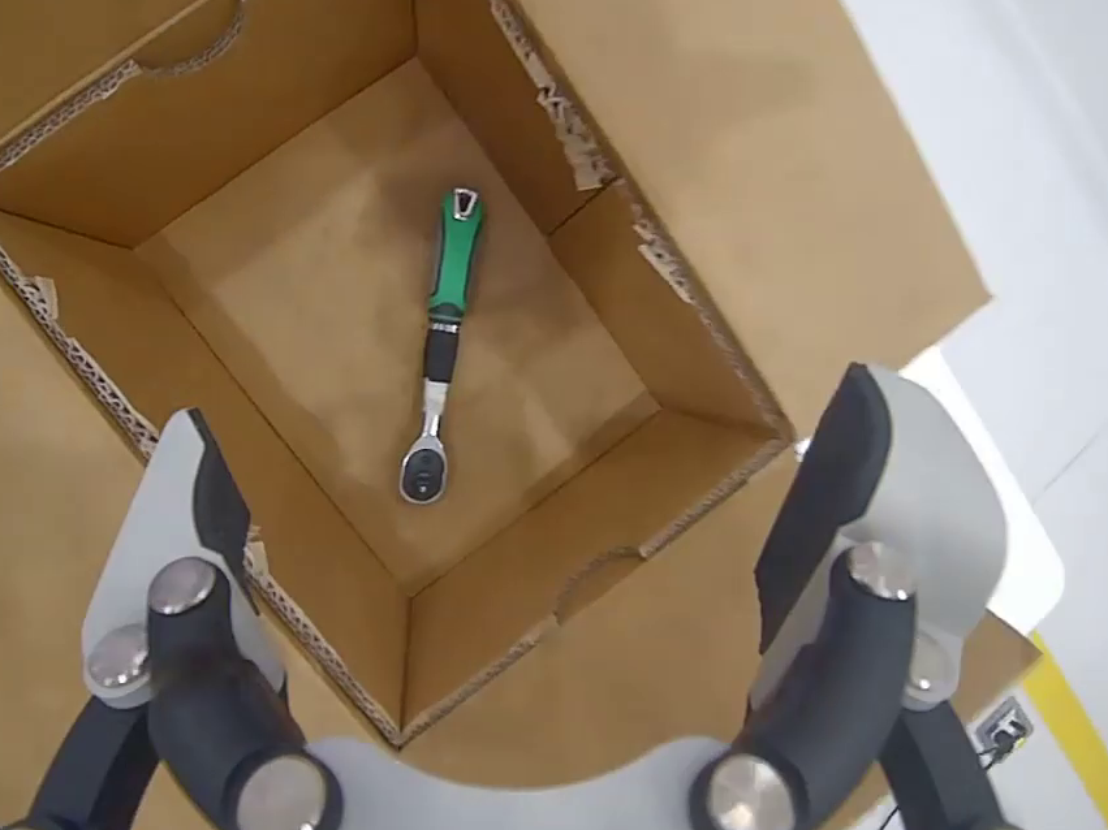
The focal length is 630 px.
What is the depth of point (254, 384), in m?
0.40
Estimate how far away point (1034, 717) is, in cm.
128.0
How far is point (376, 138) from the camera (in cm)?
41.1
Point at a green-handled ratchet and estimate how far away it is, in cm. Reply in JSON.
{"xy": [423, 474], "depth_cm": 40.0}
